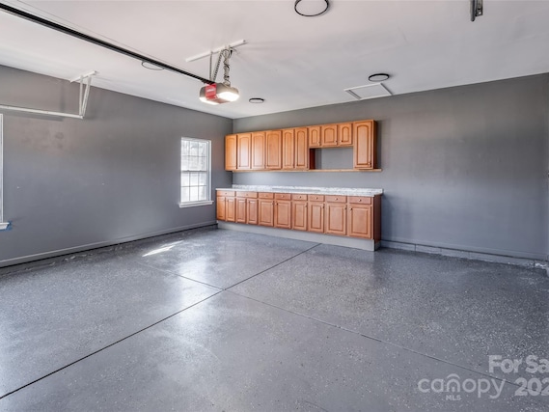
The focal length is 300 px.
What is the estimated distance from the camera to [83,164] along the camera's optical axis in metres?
4.78

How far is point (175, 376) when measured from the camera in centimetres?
193

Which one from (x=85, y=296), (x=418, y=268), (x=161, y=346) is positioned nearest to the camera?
(x=161, y=346)

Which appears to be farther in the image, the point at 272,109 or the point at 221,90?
the point at 272,109

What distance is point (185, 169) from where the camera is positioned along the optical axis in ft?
21.3

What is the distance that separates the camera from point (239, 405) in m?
1.68

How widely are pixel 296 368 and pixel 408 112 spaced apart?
461cm

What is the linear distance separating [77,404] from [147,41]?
3.23 meters

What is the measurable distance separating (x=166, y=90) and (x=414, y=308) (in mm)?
4805

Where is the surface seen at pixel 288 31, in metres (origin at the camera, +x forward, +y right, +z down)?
(2.90, 0.14, -1.70)

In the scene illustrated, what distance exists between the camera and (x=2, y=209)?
399 cm

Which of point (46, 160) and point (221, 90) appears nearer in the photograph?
point (221, 90)

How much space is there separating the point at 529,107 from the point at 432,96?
1.28m

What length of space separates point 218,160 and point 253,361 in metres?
5.61

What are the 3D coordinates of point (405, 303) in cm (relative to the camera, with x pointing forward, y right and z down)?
(298, 133, 98)

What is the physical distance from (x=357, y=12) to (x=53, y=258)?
507cm

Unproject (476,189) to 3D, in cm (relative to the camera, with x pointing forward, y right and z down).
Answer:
(456, 313, -25)

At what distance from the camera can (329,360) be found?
6.83 ft

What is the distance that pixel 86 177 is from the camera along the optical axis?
4822 mm

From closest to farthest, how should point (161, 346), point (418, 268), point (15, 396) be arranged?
point (15, 396), point (161, 346), point (418, 268)

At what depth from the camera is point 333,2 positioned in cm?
242

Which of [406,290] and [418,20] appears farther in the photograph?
[406,290]

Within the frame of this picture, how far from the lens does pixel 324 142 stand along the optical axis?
5733 millimetres
